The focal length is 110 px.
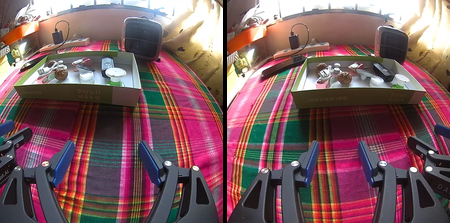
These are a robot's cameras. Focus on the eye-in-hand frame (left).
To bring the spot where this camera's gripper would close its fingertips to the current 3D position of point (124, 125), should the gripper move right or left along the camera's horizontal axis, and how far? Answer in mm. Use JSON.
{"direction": "right", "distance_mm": 24}

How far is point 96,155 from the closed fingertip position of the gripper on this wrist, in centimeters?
2.2

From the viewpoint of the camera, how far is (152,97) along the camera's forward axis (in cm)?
17.7

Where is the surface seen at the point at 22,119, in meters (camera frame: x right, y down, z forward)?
(-0.157, 0.012, 0.137)

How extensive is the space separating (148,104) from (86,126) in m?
0.102

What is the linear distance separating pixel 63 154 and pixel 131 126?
91mm

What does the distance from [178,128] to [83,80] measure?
0.178 m

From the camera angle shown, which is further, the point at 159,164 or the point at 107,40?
the point at 107,40

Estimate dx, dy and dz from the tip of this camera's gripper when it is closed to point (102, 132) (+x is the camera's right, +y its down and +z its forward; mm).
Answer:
(-5, -14, 4)

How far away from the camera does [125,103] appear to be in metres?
0.154

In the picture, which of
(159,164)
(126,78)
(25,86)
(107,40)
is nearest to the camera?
(159,164)

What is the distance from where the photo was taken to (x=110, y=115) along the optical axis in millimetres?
149

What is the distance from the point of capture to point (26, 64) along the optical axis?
10.84 inches

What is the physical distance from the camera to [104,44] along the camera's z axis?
0.405 metres

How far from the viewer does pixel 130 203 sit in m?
0.077

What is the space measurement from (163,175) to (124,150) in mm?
61

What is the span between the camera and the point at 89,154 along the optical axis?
112 mm

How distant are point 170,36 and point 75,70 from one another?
18.88 inches

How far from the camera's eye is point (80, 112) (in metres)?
0.150

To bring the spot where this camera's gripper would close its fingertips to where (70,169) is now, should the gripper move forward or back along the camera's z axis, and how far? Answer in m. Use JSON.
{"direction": "back", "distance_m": 0.029}

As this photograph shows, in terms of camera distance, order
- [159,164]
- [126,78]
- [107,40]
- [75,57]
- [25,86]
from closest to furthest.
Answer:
1. [159,164]
2. [25,86]
3. [126,78]
4. [75,57]
5. [107,40]

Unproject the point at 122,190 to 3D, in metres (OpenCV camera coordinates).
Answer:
(0.013, 0.082, 0.087)

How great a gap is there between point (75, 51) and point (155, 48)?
0.917 ft

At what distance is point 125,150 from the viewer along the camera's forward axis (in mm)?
118

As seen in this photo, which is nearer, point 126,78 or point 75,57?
point 126,78

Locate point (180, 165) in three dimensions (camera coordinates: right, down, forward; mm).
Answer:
(89, 68, 101)

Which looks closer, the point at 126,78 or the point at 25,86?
the point at 25,86
